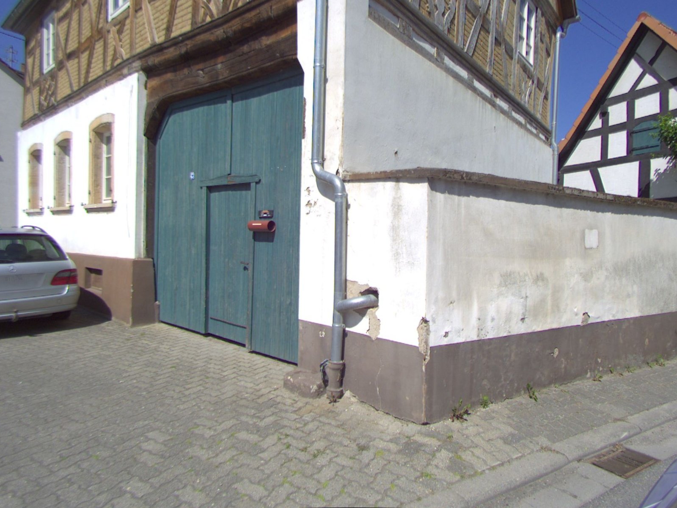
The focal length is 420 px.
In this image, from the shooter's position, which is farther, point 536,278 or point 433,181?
point 536,278

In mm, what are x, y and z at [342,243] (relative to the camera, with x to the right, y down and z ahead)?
(40, -88, 3735)

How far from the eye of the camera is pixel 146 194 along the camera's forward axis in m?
6.77

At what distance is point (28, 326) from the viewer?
639 cm

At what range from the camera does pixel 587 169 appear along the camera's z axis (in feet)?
33.3

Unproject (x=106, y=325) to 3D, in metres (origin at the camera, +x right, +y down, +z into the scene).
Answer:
(-3.48, 1.03, 6.48)

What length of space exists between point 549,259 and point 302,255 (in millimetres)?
2415

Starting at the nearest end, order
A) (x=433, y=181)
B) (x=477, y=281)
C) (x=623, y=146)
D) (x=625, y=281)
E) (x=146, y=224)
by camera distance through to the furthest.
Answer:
(x=433, y=181)
(x=477, y=281)
(x=625, y=281)
(x=146, y=224)
(x=623, y=146)

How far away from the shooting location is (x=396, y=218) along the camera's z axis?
346 centimetres

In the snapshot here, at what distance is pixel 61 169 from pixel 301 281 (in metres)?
7.83

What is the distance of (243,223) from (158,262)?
2.25 metres

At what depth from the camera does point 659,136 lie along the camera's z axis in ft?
27.9

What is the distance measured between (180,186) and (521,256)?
4.92 meters

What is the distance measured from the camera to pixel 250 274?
5.29 meters

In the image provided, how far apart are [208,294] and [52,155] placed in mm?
6119

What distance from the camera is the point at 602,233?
4.44 metres

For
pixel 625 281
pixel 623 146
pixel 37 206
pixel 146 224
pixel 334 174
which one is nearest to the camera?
pixel 334 174

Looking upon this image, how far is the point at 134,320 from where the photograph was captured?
6.55m

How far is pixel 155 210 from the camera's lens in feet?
22.5

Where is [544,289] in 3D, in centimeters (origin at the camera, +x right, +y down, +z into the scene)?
(198, 33, 395)

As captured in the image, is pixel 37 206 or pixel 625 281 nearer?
pixel 625 281

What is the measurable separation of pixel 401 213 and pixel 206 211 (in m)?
3.47
